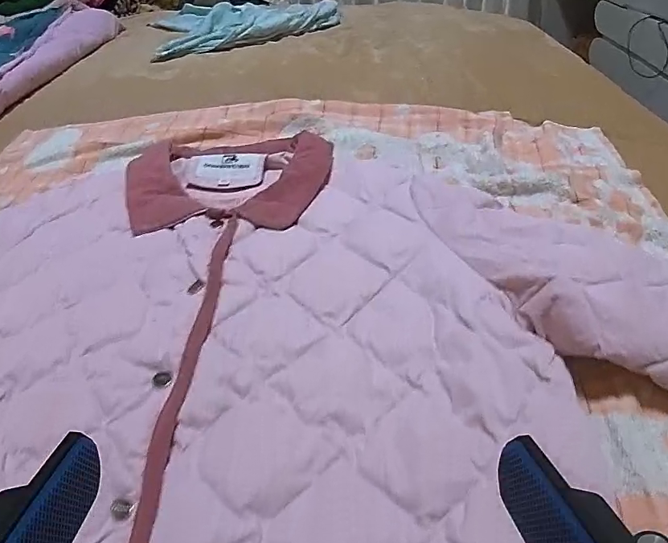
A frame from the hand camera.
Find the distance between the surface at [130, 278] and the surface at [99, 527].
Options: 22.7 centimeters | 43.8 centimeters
22.7 centimeters
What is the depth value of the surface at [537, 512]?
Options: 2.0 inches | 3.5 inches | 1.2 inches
3.5 inches
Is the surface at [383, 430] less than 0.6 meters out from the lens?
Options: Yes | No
Yes
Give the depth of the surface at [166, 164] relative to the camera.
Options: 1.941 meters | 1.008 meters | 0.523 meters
0.523 meters
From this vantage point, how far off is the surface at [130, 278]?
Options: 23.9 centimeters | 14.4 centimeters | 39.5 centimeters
39.5 centimeters
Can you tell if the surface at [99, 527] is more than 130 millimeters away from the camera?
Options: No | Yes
Yes
